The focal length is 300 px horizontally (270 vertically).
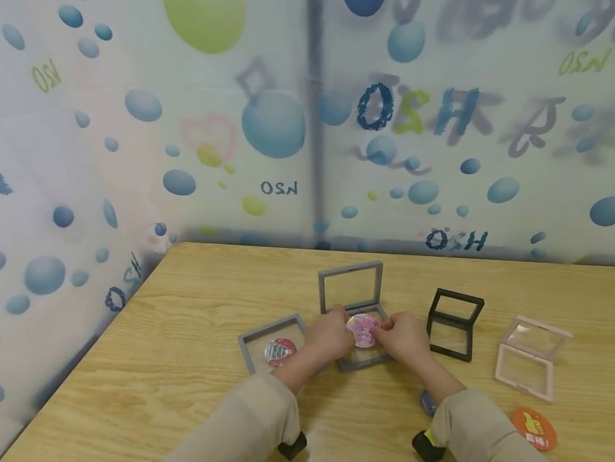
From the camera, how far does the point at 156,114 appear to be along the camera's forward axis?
560 mm

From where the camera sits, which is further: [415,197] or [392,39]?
[415,197]

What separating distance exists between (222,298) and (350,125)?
0.428 m

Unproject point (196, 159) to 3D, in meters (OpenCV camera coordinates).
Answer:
(-0.227, -0.163, 0.625)

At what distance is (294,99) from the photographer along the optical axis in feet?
1.702

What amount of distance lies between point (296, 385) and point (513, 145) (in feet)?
1.834

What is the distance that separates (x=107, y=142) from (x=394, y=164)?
524 mm

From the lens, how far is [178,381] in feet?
1.479

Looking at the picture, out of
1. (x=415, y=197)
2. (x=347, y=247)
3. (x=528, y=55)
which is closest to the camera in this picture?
(x=528, y=55)

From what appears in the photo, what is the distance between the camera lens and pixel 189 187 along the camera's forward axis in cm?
66.6

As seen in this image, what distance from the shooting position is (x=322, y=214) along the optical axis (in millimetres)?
677

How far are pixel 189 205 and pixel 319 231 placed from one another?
0.989ft

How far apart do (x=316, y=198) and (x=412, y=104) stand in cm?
26.1

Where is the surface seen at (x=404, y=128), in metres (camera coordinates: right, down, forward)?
(0.173, -0.202, 0.539)

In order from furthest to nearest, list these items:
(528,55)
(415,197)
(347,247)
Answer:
(347,247), (415,197), (528,55)

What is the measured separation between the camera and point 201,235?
29.44 inches

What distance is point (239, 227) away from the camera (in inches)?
28.63

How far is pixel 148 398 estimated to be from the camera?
0.432 m

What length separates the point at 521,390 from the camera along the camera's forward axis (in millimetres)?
420

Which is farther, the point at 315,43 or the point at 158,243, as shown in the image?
the point at 158,243

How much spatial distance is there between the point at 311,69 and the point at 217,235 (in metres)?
0.455

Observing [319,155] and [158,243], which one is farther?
[158,243]

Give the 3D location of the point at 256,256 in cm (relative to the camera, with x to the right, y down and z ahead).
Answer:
(-11.4, 6.3, 68.1)
